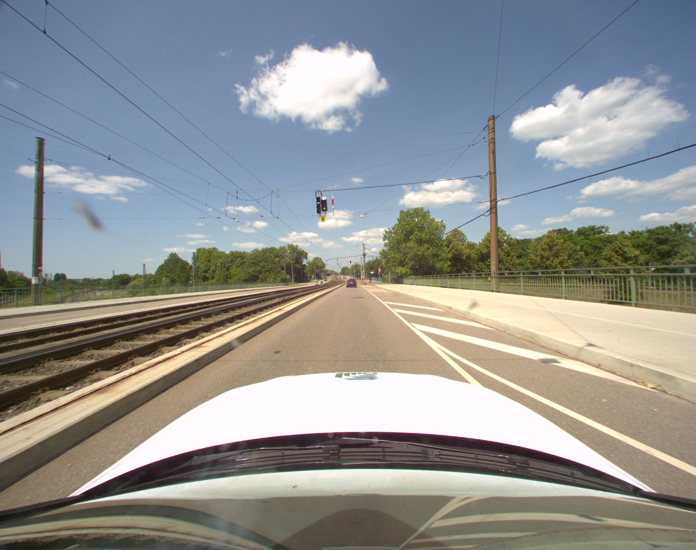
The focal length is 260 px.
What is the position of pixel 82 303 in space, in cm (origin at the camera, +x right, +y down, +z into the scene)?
(-2028, 218, 1952)

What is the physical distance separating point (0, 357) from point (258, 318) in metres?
5.05

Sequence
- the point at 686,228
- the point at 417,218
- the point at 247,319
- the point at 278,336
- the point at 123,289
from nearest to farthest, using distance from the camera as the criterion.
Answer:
the point at 278,336 → the point at 247,319 → the point at 123,289 → the point at 417,218 → the point at 686,228

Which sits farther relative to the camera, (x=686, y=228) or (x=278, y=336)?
(x=686, y=228)

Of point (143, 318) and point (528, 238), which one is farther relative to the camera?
point (528, 238)

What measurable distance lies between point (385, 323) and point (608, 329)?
16.8 feet

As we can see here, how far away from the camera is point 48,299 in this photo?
59.1 feet

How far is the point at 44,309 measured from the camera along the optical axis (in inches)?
577

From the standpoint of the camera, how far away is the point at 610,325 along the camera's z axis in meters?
5.77

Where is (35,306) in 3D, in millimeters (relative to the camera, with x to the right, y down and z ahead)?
(-20814, 2146, 17087)

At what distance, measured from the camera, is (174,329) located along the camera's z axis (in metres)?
7.63

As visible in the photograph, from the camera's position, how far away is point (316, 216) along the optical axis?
1756 centimetres

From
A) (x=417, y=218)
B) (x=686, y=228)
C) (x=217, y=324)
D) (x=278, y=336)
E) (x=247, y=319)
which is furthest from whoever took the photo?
(x=686, y=228)

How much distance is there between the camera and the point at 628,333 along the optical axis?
5.07m

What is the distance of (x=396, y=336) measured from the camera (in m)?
6.52

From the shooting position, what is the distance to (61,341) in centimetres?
621

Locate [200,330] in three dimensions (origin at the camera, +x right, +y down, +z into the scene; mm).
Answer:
(-3936, 1460, 6743)

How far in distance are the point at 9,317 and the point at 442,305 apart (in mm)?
20471

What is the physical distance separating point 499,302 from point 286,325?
856 centimetres

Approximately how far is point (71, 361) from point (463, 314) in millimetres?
10222

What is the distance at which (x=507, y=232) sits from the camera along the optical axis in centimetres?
5235

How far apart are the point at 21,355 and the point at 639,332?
11595 mm

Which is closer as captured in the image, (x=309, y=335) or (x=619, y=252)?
(x=309, y=335)
